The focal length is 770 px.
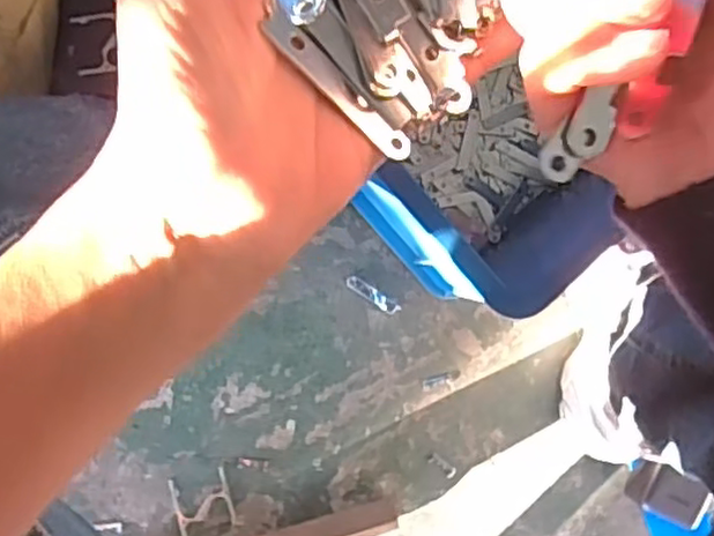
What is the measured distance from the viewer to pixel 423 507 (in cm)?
69.7

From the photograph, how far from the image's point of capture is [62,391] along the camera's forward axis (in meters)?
0.19

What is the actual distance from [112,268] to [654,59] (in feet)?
0.43

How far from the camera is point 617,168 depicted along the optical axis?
0.608 ft

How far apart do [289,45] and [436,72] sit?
0.133ft

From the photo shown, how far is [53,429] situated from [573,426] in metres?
0.58

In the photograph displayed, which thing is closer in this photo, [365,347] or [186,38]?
[186,38]

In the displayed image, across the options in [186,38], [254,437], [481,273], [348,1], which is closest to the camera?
[186,38]

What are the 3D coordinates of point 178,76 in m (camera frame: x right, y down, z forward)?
(-0.042, -0.045, 0.183)

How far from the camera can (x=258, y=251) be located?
0.646 ft

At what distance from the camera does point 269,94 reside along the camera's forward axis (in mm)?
197

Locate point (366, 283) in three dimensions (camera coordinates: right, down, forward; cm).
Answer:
(0.9, 1.4, 68.5)

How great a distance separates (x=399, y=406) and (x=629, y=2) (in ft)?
1.81

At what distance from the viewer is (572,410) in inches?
27.11

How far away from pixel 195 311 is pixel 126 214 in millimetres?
30

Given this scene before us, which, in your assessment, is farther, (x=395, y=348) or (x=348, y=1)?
(x=395, y=348)

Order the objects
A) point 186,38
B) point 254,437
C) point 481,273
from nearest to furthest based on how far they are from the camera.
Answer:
1. point 186,38
2. point 481,273
3. point 254,437

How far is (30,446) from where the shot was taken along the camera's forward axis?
187 millimetres

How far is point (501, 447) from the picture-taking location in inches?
27.22

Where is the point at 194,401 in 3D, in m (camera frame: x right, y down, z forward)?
(-0.142, 0.117, 0.674)

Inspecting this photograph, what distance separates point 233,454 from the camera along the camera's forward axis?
671 millimetres

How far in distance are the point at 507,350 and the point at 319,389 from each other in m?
0.17

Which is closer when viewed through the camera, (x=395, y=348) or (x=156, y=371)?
(x=156, y=371)
